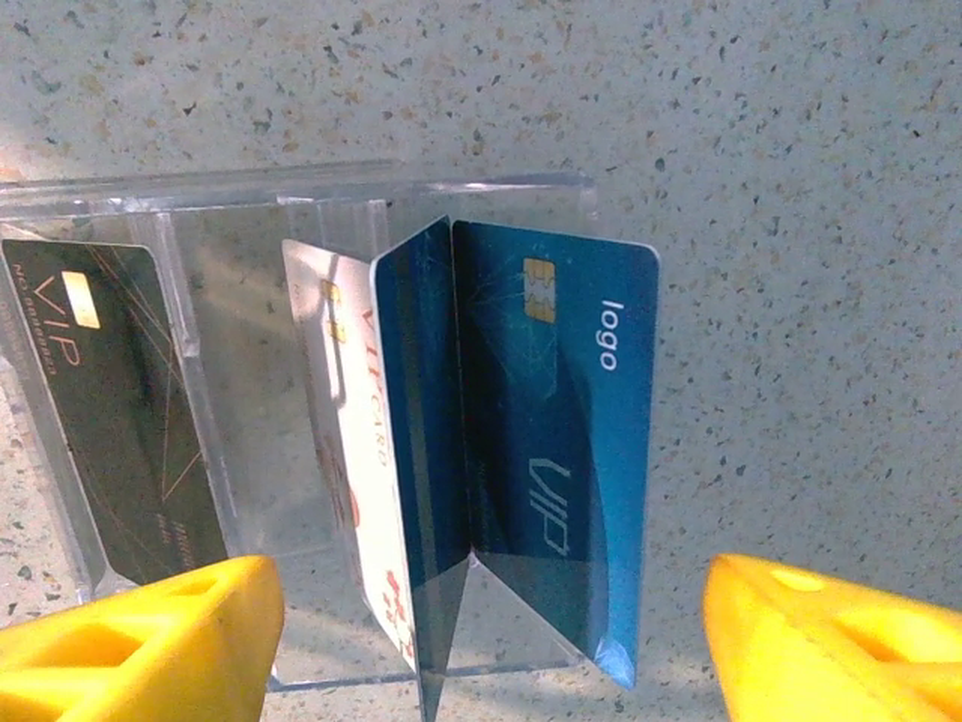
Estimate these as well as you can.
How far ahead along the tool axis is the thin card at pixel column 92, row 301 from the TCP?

about 3.5 centimetres

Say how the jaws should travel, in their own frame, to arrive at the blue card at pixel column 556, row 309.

right: 1.1 centimetres, then up: 3.6 centimetres, then forward: 2.7 centimetres

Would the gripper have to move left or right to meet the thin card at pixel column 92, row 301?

left

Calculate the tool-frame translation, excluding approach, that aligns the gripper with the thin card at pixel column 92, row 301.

left: 7.5 centimetres, then up: 3.5 centimetres

